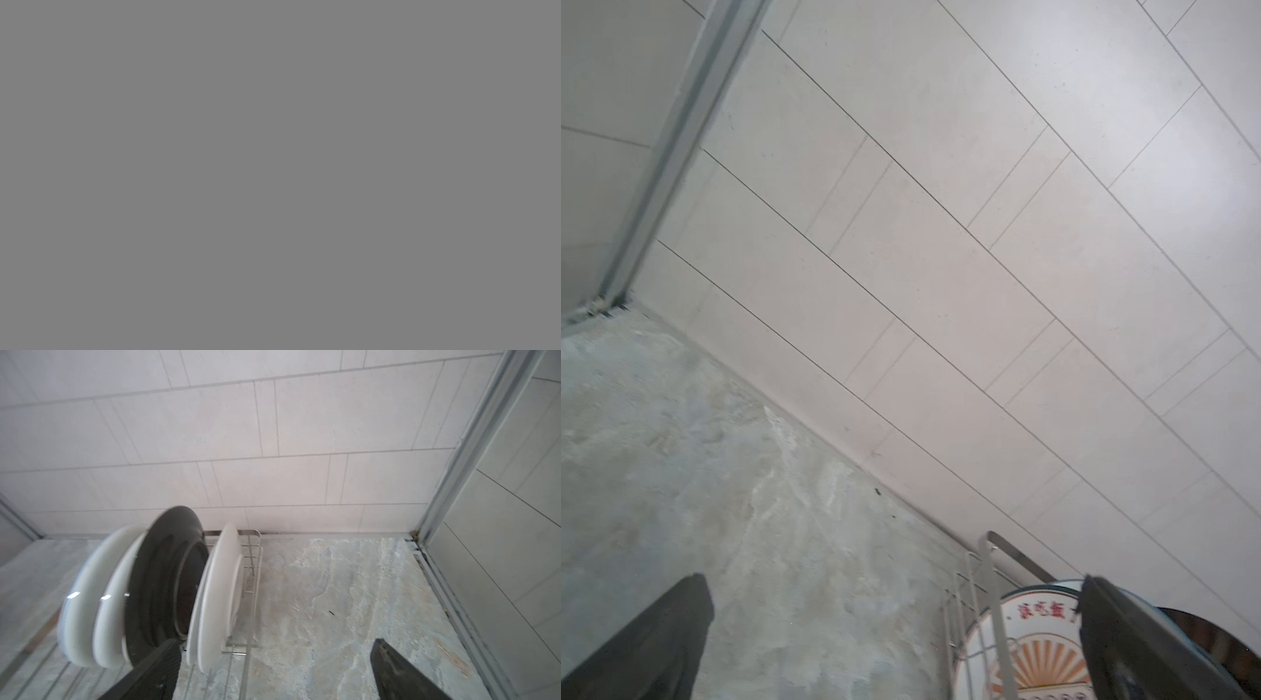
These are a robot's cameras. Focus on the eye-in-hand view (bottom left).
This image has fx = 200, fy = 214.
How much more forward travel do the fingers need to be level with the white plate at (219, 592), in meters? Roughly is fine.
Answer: 0.11 meters.
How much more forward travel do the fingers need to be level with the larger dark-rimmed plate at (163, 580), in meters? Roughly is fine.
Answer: 0.12 meters.
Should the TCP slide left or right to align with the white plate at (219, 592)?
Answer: Left.
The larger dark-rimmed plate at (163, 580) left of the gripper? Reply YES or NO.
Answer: YES.
